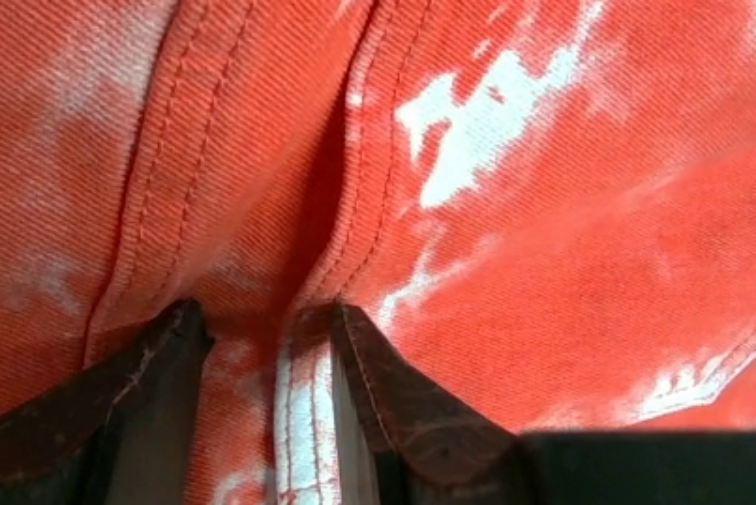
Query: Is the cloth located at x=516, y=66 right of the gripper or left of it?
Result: Right
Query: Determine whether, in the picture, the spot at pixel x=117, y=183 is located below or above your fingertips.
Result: Above
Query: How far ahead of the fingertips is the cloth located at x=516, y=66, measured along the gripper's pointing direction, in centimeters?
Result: 2.9 centimeters
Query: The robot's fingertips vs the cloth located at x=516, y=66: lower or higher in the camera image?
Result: Lower
